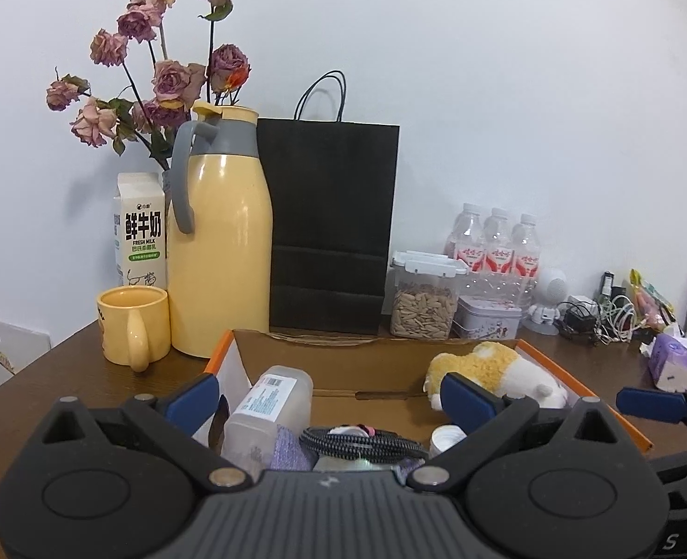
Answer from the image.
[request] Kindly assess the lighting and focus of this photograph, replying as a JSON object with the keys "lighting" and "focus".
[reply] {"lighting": "adequate and fairly even", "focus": "mostly clear"}
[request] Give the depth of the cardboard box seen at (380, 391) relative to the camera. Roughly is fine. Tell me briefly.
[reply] The camera is 362 mm from the cardboard box seen at (380, 391).
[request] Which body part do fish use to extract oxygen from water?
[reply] Their gills
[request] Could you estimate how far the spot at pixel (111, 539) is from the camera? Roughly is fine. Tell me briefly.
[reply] Looks like 33 mm.
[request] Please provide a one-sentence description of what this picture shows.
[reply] The picture shows a robotic gripper in front of an open box of assorted items on a dark table, with household objects such as a jug, a mug, flowers and bottles behind it against a pale wall.
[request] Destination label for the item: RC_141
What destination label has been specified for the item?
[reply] The specified destination label is RC_141.
